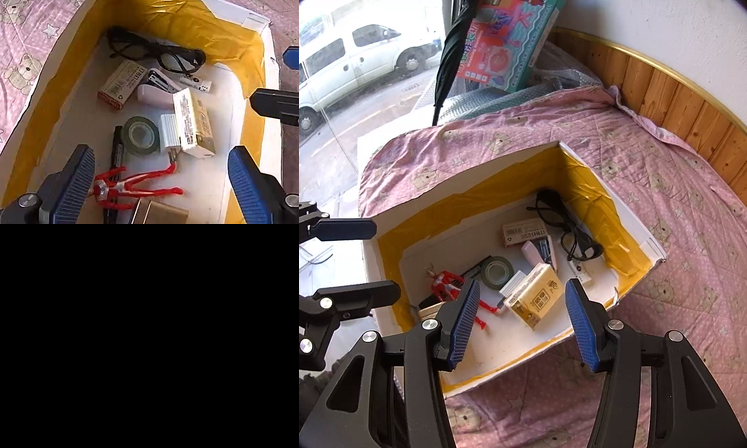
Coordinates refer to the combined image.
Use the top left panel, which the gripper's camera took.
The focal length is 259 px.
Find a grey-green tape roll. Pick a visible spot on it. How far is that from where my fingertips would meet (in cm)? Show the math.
Where the fingertips would meet: at (160, 149), depth ~ 13.1 cm
Grey-green tape roll: at (140, 136), depth ~ 30.9 cm
Forward = object depth - fingertip depth = 30.9 - 13.1 = 17.8 cm
Right of the fingertips ~ -2.4 cm
Down from the fingertips ~ 3.1 cm
Straight-line distance = sqrt(forward**2 + right**2 + down**2) = sqrt(17.8**2 + (-2.4)**2 + 3.1**2) = 18.2 cm
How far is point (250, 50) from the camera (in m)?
0.359
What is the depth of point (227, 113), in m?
0.368
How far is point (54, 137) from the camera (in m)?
0.283
